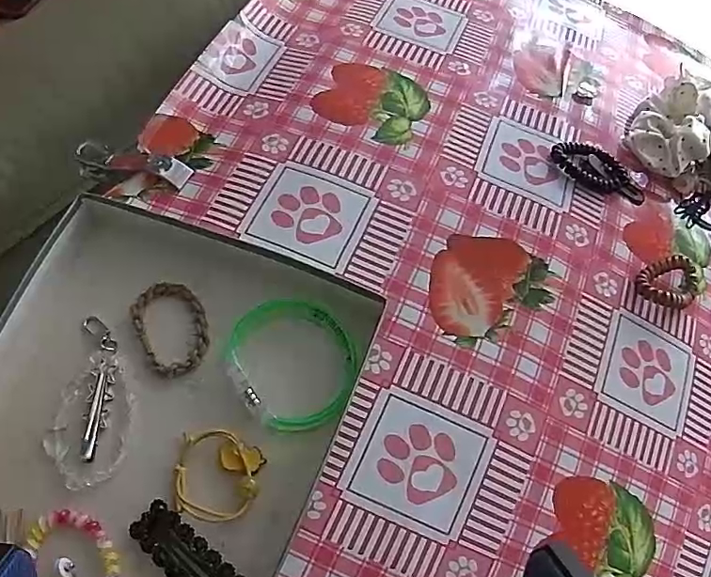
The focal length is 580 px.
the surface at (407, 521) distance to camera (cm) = 30.5
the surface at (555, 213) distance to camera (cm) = 40.8
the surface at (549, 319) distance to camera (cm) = 37.0
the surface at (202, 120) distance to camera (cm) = 42.5
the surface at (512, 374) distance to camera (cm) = 35.0
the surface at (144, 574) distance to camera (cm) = 27.2
